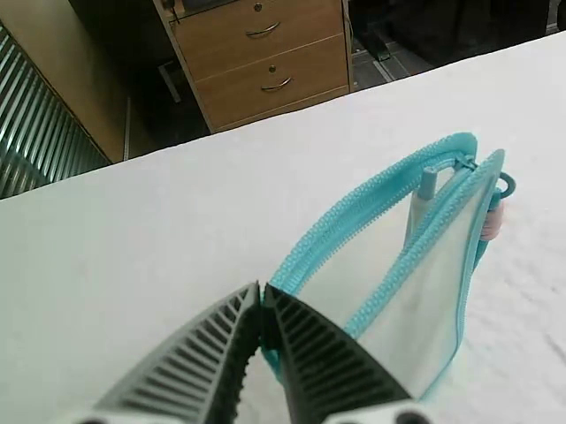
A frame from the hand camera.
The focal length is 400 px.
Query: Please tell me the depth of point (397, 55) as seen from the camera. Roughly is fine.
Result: Close to 2.46 m.
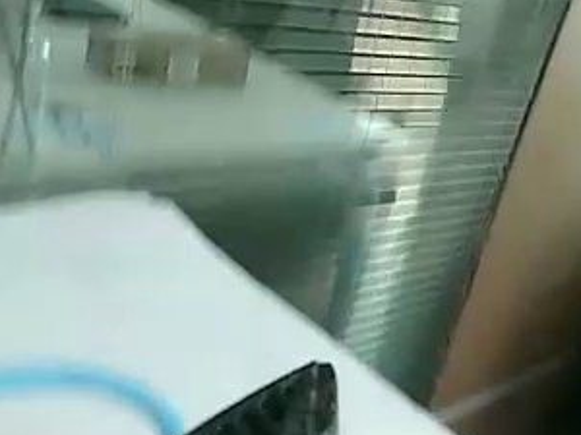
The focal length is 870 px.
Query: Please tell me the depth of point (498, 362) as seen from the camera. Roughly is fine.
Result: Close to 1.81 m.
